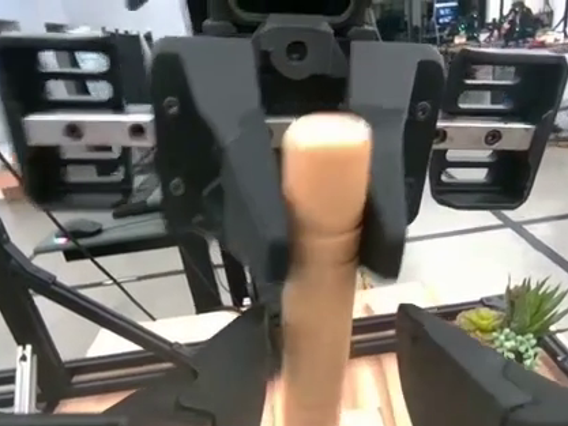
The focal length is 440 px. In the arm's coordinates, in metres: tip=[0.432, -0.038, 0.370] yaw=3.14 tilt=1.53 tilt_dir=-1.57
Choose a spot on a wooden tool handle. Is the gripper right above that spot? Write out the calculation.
Wooden tool handle: pixel (327, 138)
Going straight down, the gripper lands at: (340, 381)
Offset right in the picture ~ 0.002 m
Offset up in the picture ~ -0.015 m, after correcting for the viewing angle (in raw pixels, the point is above the landing spot)
Picture right, in the arm's axes = (cos(yaw), sin(yaw)) = (cos(3.14), sin(3.14)) = (-1.000, 0.002)
Picture up, in the arm's axes = (-sin(yaw), cos(yaw)) = (-0.002, -1.000)
Move = offset right * picture right + offset up * picture up = 0.002 * (-1.000, 0.002) + (-0.015) * (-0.002, -1.000) = (-0.002, 0.015) m
Target = tip + move = (0.432, -0.038) + (-0.002, 0.015) = (0.430, -0.023) m
Length of the move = sqrt((-0.002)**2 + 0.015**2) = 0.015 m
Lined up (within 0.02 m)? 0.015 < 0.02, so yes
